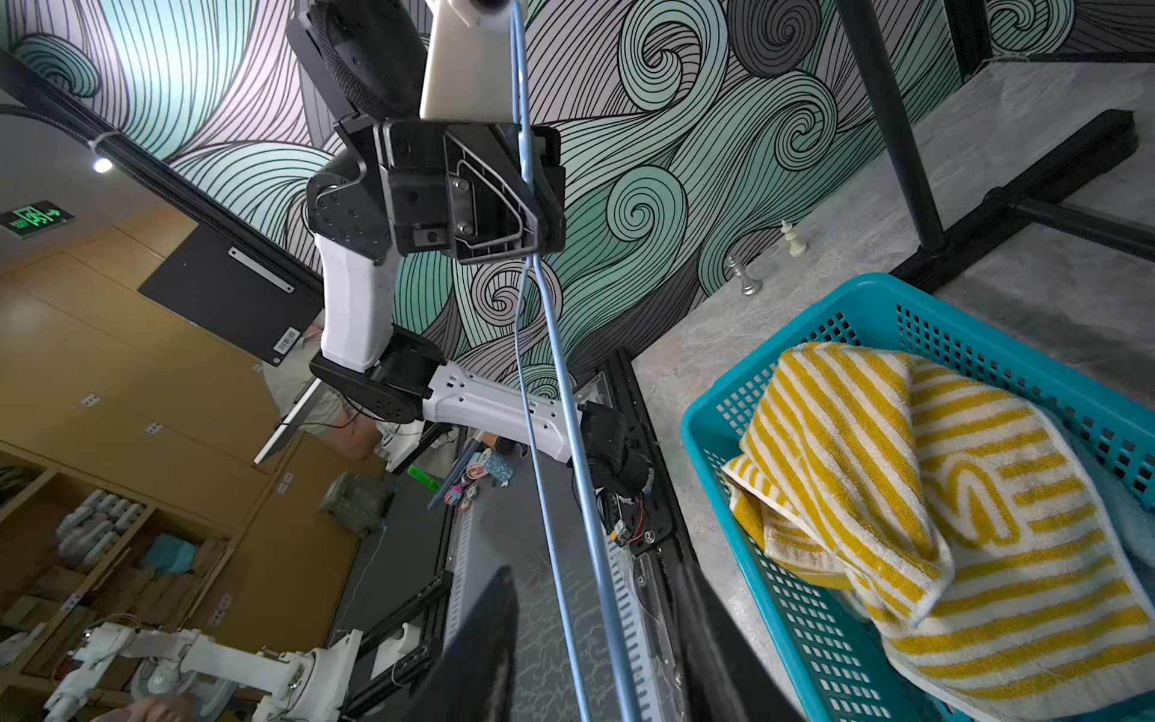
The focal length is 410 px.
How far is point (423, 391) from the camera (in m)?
0.479
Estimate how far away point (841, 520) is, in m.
0.275
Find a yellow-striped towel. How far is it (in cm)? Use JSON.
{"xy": [916, 492], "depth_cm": 26.8}
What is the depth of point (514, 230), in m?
0.212
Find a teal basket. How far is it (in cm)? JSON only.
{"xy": [876, 314], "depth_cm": 43.0}
